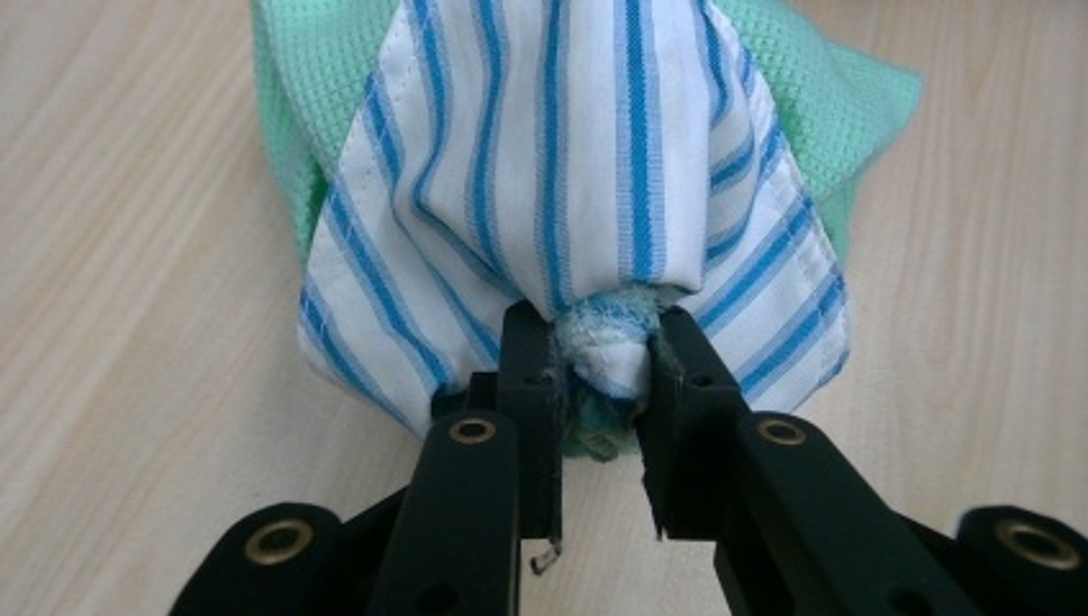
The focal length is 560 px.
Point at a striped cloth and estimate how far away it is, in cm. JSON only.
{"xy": [568, 175], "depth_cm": 8.4}
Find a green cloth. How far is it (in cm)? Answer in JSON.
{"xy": [845, 96], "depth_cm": 11.2}
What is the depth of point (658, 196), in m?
0.084
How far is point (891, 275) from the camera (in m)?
0.174
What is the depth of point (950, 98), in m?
0.198
